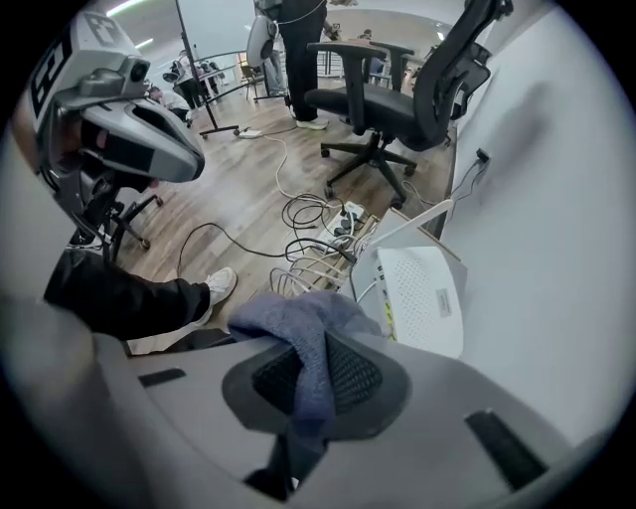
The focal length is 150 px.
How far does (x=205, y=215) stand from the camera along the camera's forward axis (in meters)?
0.765

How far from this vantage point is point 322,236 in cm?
52.6

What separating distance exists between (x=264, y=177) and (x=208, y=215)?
1.396ft

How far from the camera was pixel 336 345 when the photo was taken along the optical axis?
0.088 meters

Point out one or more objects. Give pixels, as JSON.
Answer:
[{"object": "cloth", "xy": [301, 327]}]

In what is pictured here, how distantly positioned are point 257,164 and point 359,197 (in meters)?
0.760

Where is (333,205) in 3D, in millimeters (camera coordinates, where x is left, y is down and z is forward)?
(-66, -263, 770)

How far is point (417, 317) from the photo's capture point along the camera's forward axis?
166 millimetres

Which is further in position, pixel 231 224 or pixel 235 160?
pixel 235 160

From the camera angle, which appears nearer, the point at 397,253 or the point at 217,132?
the point at 397,253

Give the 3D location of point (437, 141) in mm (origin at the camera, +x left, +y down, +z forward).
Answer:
(-463, -450, 420)

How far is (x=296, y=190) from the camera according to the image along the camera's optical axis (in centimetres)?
81.9

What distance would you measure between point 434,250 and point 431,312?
96mm

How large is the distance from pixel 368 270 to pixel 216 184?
116.4cm

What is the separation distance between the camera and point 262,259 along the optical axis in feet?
2.132

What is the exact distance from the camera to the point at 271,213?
2.476 feet

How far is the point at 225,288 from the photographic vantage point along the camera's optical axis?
56.2 centimetres

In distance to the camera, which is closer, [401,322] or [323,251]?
[401,322]
